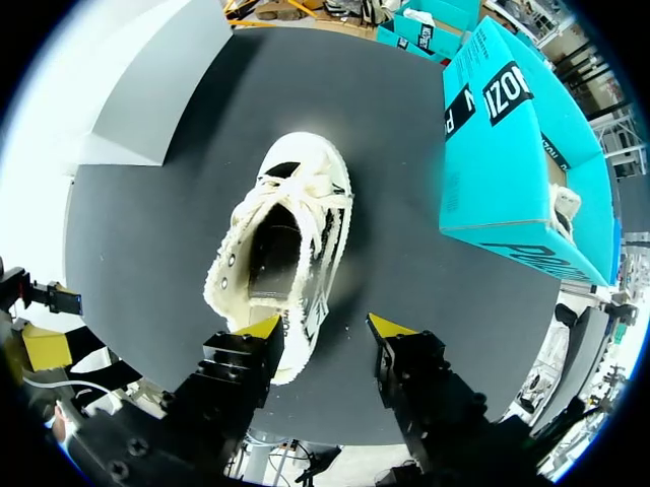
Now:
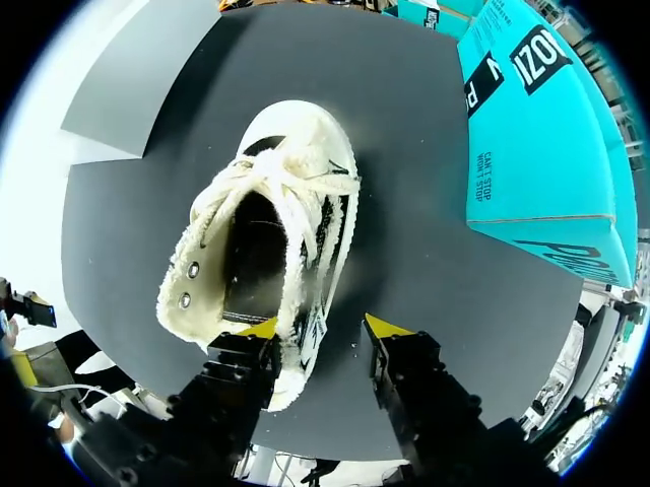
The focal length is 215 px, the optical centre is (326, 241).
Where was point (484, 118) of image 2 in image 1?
[457, 143]
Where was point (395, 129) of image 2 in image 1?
[382, 154]
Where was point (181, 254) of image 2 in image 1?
[226, 247]
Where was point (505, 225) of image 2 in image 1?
[468, 230]
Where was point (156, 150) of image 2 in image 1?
[177, 160]
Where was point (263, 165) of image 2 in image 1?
[287, 187]
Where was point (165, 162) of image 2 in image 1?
[185, 172]
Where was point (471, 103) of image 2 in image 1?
[449, 129]
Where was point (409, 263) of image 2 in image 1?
[392, 261]
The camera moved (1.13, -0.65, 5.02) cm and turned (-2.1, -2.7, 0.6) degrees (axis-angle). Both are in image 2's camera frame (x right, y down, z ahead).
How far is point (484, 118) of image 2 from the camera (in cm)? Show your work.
In image 1: (457, 143)
Lens distortion: too large to triangulate
Depth ≈ 14.1 cm
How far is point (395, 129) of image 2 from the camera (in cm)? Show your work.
In image 1: (382, 154)
Lens distortion: too large to triangulate
Depth ≈ 17.7 cm
